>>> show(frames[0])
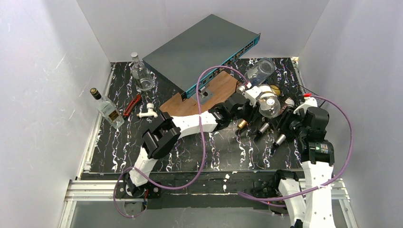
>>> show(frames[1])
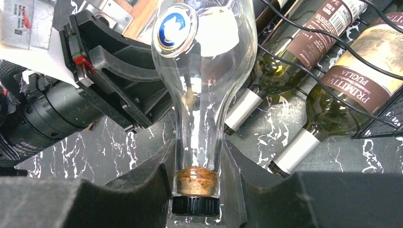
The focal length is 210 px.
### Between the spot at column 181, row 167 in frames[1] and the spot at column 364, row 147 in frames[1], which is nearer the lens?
the spot at column 181, row 167 in frames[1]

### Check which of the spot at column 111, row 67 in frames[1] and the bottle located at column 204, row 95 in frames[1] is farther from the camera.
the spot at column 111, row 67 in frames[1]

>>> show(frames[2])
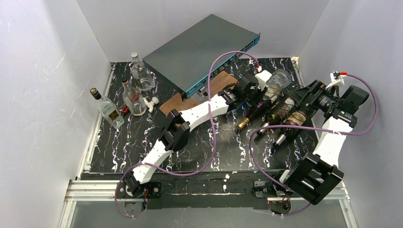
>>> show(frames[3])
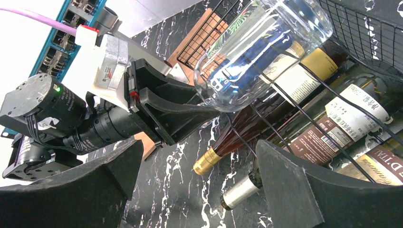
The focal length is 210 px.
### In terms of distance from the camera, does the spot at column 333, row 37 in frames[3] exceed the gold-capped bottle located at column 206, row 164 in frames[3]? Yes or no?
no

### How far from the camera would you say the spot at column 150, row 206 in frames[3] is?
549 millimetres

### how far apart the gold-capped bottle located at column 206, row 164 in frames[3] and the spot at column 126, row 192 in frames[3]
293 millimetres

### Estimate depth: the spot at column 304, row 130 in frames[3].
264 millimetres

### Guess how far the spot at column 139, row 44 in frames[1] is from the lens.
218 millimetres

